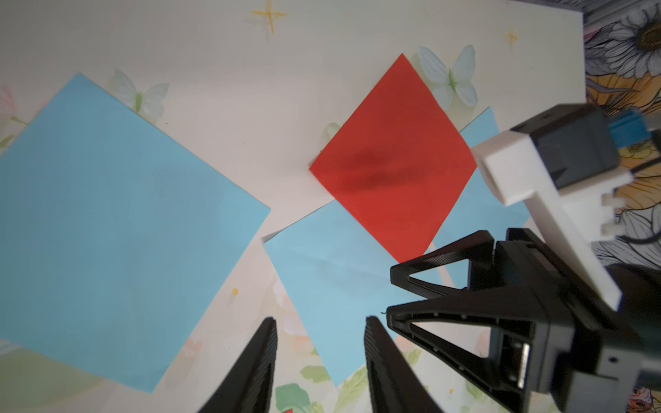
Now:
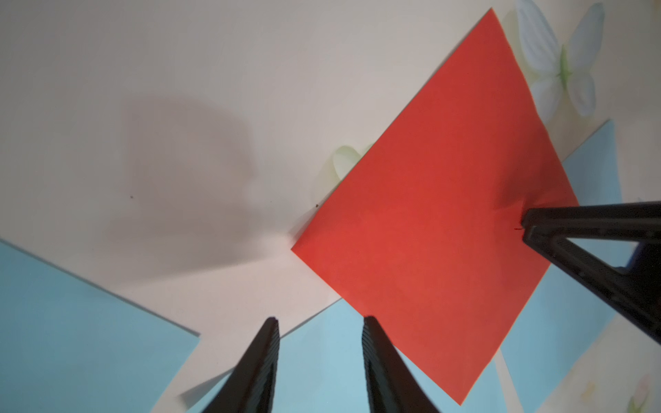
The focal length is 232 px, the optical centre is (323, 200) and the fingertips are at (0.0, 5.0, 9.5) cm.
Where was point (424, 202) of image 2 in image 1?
[377, 151]
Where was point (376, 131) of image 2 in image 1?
[346, 114]
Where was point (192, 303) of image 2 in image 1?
[266, 193]
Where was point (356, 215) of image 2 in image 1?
[340, 157]
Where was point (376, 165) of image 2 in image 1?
[349, 132]
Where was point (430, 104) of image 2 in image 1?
[374, 102]
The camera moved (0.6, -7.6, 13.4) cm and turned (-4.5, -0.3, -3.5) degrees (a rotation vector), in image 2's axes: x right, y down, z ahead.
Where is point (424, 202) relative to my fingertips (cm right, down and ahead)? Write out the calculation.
In image 1: (377, 151)
Lens distortion: small, but non-square pixels can throw off triangulation
Estimated depth ≈ 15.1 cm
Right of the camera = (x − centre x) × depth ÷ focal length = (424 − 323) × 15.1 ÷ 232 = 6.6 cm
Down from the camera = (y − centre y) × depth ÷ focal length = (202 − 200) × 15.1 ÷ 232 = 0.1 cm
Offset = (right, down, depth) − fingertips = (6.6, 0.1, 15.1) − (0.0, 5.0, 9.5) = (6.6, -4.9, 5.6) cm
Between the fingers? no
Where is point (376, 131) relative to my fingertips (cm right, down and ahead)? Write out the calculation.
In image 1: (346, 114)
Lens distortion: small, but non-square pixels can throw off triangulation
Estimated depth ≈ 13.5 cm
Right of the camera ≈ 3.1 cm
Down from the camera ≈ -3.7 cm
Offset = (right, down, depth) − fingertips = (3.1, -3.7, 13.5) − (0.0, 5.0, 9.5) = (3.1, -8.7, 4.0) cm
Between the fingers? no
